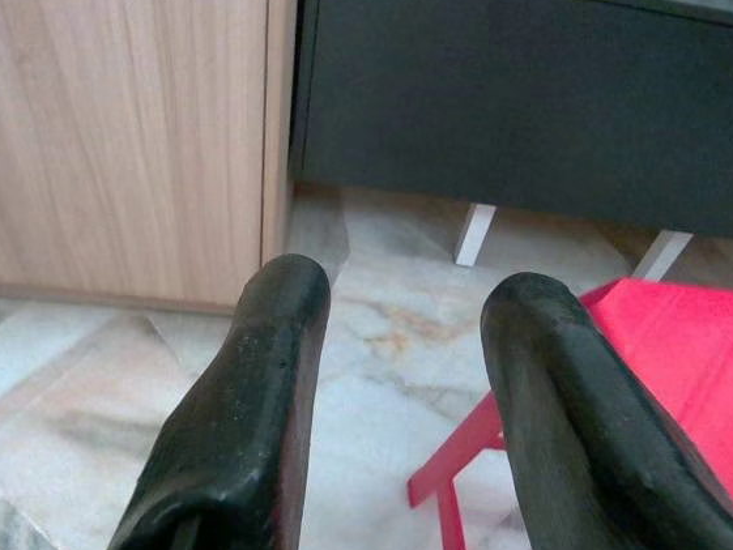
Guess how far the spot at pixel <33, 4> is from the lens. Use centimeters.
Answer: 50.0cm.
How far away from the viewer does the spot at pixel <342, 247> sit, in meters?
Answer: I'd estimate 1.076m.
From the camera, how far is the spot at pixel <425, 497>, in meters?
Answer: 0.676m.
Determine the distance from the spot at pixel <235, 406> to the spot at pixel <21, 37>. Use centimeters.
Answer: 62.0cm
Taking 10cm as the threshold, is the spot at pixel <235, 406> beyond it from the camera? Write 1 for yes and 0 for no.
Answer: 0
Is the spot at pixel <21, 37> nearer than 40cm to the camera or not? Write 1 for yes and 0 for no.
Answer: 0
